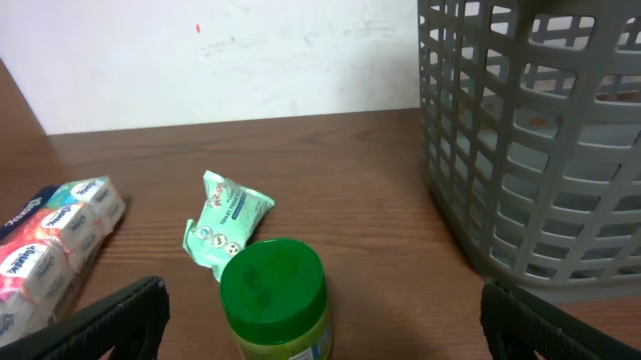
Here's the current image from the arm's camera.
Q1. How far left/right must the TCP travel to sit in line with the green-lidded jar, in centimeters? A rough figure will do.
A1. Left by 3 cm.

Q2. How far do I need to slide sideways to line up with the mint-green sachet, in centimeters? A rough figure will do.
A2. Left by 9 cm.

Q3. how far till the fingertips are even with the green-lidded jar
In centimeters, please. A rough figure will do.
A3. 8 cm.

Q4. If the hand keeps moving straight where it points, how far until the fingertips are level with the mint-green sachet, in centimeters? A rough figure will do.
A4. 22 cm.

